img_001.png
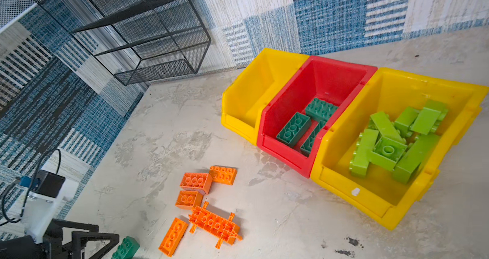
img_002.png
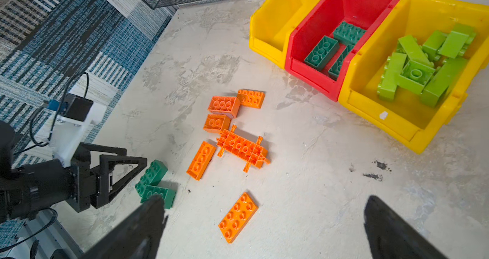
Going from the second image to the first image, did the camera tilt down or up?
up
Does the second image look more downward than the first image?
yes
